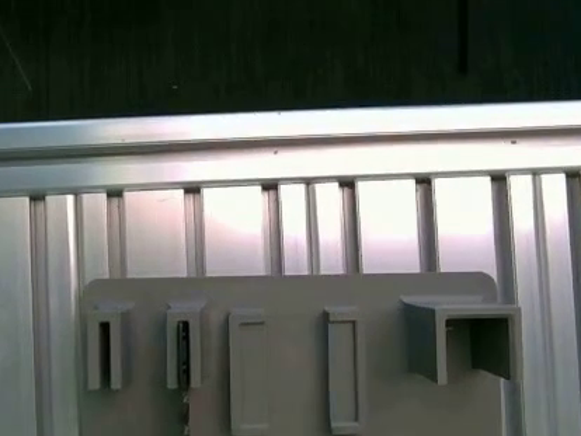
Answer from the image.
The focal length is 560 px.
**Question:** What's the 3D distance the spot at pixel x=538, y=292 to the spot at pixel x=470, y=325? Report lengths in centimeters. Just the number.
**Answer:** 4.4

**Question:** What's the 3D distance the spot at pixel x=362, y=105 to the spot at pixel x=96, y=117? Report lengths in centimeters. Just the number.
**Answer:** 51.8

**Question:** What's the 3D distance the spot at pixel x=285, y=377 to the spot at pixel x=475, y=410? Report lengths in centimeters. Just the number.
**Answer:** 9.6

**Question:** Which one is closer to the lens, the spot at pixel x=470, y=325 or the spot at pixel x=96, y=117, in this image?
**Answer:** spot at pixel x=470, y=325

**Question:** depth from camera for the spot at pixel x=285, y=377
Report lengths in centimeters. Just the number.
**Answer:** 27.2

